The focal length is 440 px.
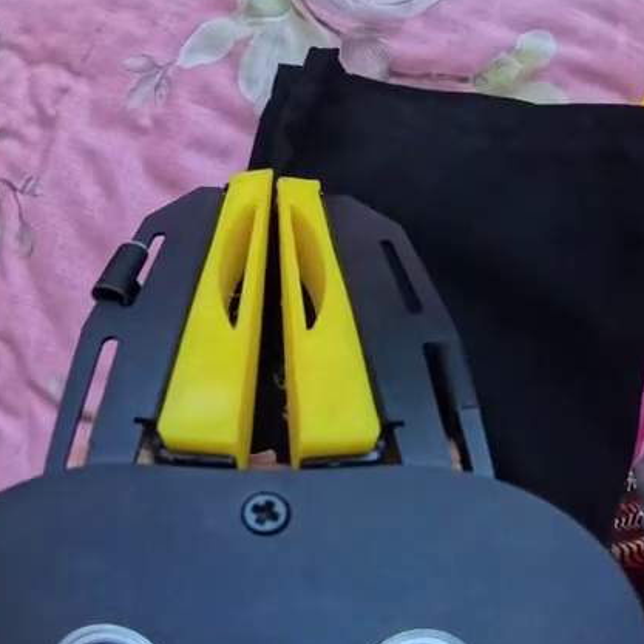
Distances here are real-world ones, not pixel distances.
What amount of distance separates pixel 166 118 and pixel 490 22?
0.220 metres

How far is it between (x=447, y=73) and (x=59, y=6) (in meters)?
0.283

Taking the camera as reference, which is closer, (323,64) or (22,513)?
(22,513)

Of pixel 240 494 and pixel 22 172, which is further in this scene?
pixel 22 172

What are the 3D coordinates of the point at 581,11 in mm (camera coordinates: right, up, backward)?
(195, 200, -224)

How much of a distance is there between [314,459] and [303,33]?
0.247 metres

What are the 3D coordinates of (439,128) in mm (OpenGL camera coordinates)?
(73, 111, -238)

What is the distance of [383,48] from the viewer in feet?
0.738

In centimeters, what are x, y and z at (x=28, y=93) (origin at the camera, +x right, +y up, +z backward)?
(-20.3, 14.2, -22.4)

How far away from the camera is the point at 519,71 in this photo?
0.227m

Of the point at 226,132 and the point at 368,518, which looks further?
the point at 226,132

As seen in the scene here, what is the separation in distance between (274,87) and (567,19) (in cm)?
21.5

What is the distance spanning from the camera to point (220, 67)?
225 mm

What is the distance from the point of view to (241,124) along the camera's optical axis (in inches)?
8.92

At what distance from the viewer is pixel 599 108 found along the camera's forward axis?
0.234 m

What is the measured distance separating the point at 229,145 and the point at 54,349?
16.1cm

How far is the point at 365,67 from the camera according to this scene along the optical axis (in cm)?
22.6

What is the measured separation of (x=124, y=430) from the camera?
68 millimetres

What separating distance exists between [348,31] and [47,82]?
0.686 feet

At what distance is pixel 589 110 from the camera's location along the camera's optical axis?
0.772 feet

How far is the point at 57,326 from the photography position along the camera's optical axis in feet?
0.764
